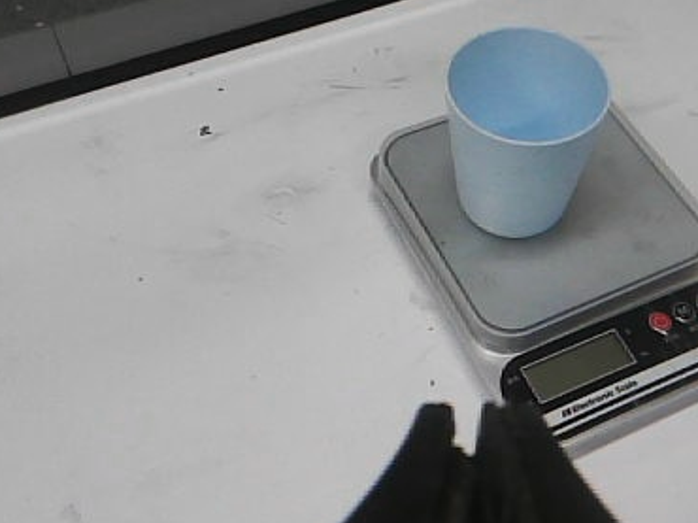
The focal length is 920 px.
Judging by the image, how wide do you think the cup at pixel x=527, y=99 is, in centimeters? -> Approx. 6.6 centimeters.
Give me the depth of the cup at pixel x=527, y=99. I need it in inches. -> Approx. 18.1 inches.
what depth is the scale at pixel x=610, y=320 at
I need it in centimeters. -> Approx. 45.5 centimeters.
